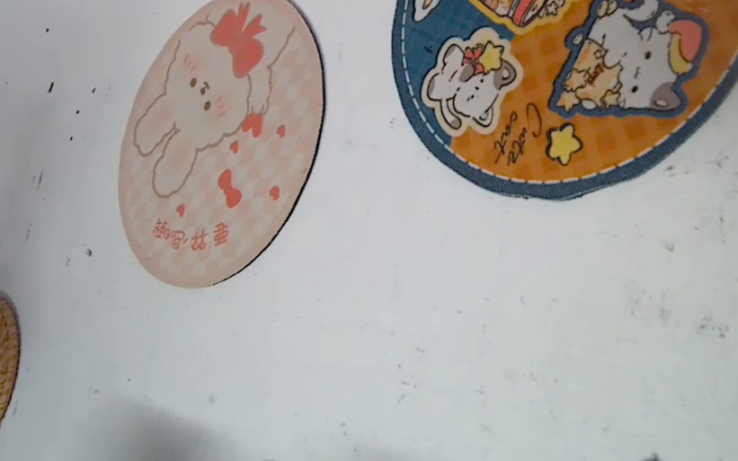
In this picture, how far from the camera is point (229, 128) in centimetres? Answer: 38.3 centimetres or so.
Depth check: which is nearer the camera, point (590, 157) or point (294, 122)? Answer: Point (590, 157) is nearer.
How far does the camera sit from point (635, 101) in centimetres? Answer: It's 23.5 centimetres away.
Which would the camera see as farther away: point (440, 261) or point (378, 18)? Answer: That would be point (378, 18).
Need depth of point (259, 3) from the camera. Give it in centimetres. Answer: Approximately 38.8 centimetres.
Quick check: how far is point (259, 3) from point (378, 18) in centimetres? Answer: I get 9.9 centimetres.
